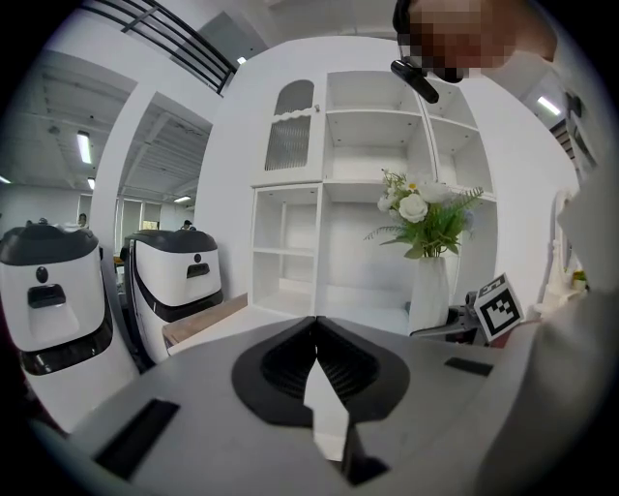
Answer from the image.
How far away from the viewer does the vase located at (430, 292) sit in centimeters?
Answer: Around 20.1 cm.
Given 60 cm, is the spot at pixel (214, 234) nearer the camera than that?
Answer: No.
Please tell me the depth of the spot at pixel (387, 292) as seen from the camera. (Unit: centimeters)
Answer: Around 64.8 cm.
